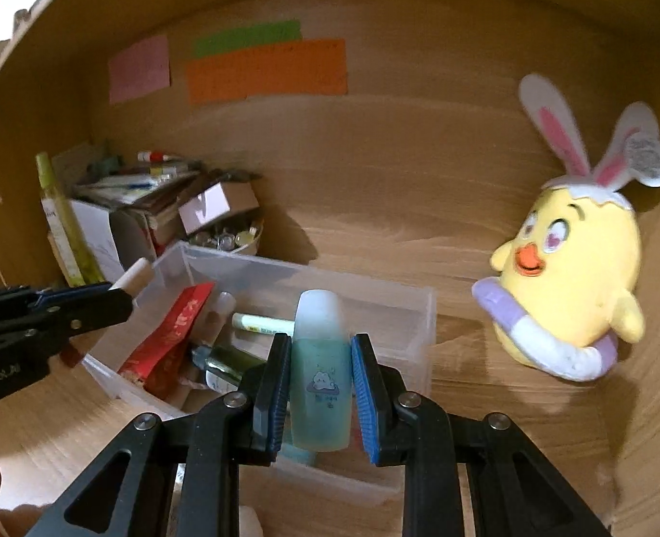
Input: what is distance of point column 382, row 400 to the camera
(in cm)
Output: About 7.9 centimeters.
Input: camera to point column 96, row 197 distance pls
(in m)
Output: About 0.278 meters.
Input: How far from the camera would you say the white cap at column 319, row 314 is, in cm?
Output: About 12.7 centimeters.
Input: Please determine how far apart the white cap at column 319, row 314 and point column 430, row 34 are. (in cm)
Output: About 28.4 centimeters.
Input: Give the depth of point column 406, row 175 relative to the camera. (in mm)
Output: About 307 millimeters.
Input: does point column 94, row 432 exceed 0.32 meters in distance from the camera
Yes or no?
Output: No.
